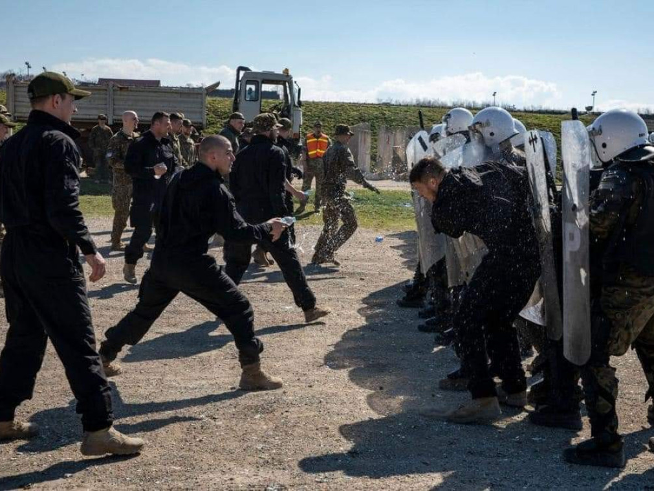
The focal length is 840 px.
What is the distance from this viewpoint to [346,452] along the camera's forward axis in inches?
188

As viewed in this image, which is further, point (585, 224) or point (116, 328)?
point (116, 328)

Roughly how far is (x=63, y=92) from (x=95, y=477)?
2.06 m

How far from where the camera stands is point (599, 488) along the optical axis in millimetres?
4320

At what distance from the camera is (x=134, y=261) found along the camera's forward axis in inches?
387

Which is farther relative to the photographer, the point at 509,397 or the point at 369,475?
the point at 509,397

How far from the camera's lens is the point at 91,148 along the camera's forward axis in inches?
880

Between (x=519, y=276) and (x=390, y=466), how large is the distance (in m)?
1.45

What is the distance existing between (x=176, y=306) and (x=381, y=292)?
2.45 meters

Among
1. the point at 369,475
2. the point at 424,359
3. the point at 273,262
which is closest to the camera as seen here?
the point at 369,475

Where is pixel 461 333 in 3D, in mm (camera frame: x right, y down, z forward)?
(848, 557, 5265)

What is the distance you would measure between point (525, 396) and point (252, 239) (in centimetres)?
214

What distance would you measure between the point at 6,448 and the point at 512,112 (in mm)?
47408

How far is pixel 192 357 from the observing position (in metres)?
6.93

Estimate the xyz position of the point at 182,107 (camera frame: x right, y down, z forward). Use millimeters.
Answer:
(-4061, -3888, 23517)

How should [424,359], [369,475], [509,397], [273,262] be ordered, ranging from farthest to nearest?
[273,262] → [424,359] → [509,397] → [369,475]

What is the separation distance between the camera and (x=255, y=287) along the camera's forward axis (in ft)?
32.8

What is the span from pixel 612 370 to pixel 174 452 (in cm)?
248

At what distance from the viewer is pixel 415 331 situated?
26.2ft

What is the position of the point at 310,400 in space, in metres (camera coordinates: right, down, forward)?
(-0.11, 1.05, 5.68)

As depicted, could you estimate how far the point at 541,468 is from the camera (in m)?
4.60

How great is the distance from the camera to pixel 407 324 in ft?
27.2

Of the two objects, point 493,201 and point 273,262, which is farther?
point 273,262
